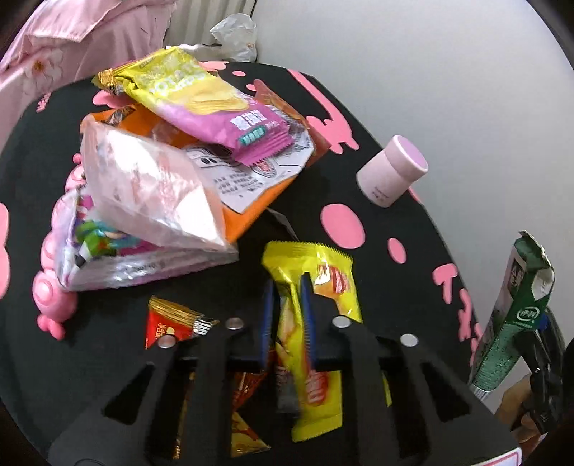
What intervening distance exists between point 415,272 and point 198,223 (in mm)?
218

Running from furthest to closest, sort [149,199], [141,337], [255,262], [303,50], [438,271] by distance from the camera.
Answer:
[303,50] → [438,271] → [255,262] → [141,337] → [149,199]

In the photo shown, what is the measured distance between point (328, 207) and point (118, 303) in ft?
0.570

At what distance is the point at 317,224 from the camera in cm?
17.4

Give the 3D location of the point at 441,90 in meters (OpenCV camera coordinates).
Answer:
(0.453, -0.398, 0.416)

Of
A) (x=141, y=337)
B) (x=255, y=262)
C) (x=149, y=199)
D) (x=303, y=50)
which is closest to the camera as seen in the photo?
(x=149, y=199)

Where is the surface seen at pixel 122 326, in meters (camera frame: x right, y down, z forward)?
(-0.089, 0.054, 0.088)

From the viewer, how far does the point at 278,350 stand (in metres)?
0.096

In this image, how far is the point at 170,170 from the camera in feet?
0.226

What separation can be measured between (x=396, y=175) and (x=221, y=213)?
18.3 centimetres

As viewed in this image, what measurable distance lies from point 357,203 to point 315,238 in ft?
0.234

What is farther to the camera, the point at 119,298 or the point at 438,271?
the point at 438,271

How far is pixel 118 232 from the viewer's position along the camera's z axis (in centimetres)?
8.6

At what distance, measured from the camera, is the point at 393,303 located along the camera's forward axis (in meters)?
0.167

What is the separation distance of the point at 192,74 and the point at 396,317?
24.0cm

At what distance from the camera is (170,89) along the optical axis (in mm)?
97

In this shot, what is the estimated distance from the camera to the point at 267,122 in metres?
0.118

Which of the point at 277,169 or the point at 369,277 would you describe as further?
the point at 369,277

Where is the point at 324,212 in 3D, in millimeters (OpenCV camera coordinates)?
(34, -14, 184)

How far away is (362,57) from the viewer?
24.13 inches

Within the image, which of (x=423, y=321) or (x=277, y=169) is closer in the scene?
(x=277, y=169)

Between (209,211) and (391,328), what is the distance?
167 millimetres

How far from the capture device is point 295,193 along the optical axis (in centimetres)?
18.2
